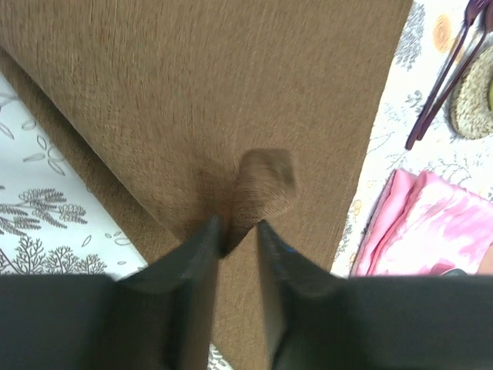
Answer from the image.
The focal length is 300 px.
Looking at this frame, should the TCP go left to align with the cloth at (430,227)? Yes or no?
no
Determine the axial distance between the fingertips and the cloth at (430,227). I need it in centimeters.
about 12.8 centimeters
